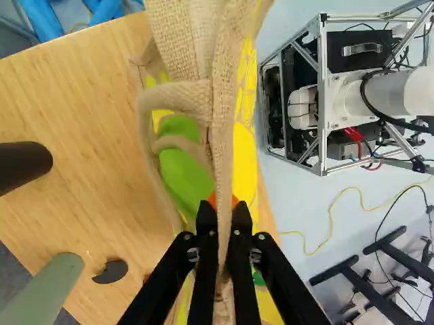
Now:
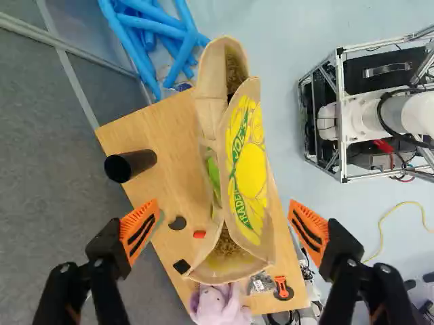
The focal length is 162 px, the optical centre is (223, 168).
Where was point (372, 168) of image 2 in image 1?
[343, 158]
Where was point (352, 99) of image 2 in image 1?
[335, 79]
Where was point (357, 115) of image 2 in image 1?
[340, 97]
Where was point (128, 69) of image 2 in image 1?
[14, 20]
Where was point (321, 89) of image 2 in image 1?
[288, 71]
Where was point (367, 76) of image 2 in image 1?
[345, 54]
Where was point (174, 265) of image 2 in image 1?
out of view
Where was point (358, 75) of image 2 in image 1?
[337, 52]
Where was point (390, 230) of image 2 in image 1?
[337, 215]
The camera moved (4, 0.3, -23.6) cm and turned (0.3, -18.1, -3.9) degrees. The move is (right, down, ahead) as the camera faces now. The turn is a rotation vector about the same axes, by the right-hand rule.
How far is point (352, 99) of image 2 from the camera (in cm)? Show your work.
In image 1: (335, 79)
Lens distortion: small
Without the rotation = (335, 79) rotated by (-0.3, 18.1, 3.9) degrees = (445, 60)
Parallax in x = 445 - 352 = 93 px
Pixels from centre = 445 - 223 = 222 px
Depth = (focal length × move right - pixels from centre × move ahead) / parallax = (162 × 4 - 222 × (-23.6)) / 93 = (648 - (-5239.2)) / 93 = 5887.2 / 93 = 63.3 cm
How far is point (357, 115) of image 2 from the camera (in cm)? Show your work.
In image 1: (340, 97)
Lens distortion: small
Without the rotation = (340, 97) rotated by (-0.3, 18.1, 3.9) degrees = (452, 84)
Parallax in x = 452 - 357 = 95 px
Pixels from centre = 452 - 223 = 229 px
Depth = (focal length × move right - pixels from centre × move ahead) / parallax = (162 × 4 - 229 × (-23.6)) / 95 = (648 - (-5404.4)) / 95 = 6052.4 / 95 = 63.7 cm
